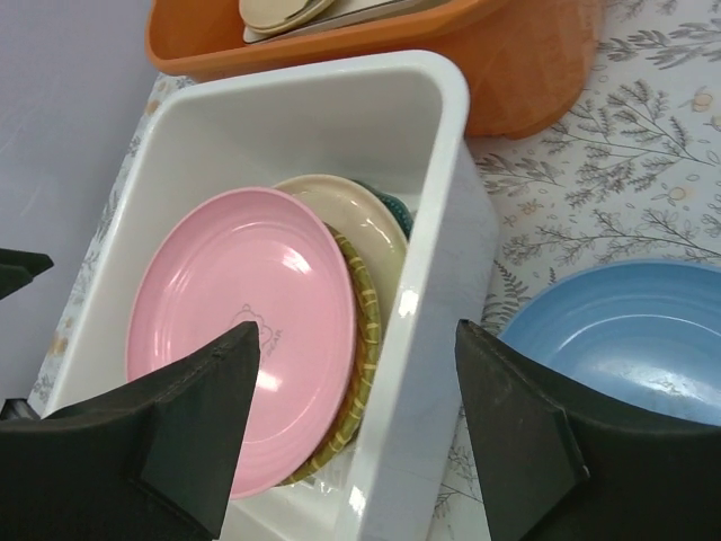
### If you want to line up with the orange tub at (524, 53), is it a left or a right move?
Right, I think.

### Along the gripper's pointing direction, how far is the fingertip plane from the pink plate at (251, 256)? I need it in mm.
It's 135 millimetres.

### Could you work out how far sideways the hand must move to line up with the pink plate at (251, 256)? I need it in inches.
About 3.1 inches to the left, I think.

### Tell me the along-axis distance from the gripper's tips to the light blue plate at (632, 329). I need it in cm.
7.2 centimetres along the approach axis.

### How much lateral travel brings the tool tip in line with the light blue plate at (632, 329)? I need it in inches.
6.8 inches to the right, more or less.

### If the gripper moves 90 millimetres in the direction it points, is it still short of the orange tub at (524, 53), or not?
yep

